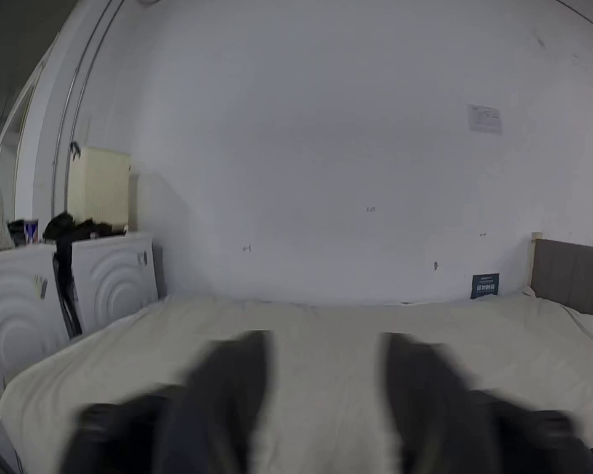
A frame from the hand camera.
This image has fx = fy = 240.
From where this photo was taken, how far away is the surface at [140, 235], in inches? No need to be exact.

48 inches or so.

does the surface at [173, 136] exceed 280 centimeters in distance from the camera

No

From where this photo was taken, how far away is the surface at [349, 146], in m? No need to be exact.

1.11 meters.

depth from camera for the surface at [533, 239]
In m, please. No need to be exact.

Somewhere near 0.84 meters.

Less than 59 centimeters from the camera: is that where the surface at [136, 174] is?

No

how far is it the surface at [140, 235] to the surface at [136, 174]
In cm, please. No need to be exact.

It's about 57 centimeters.

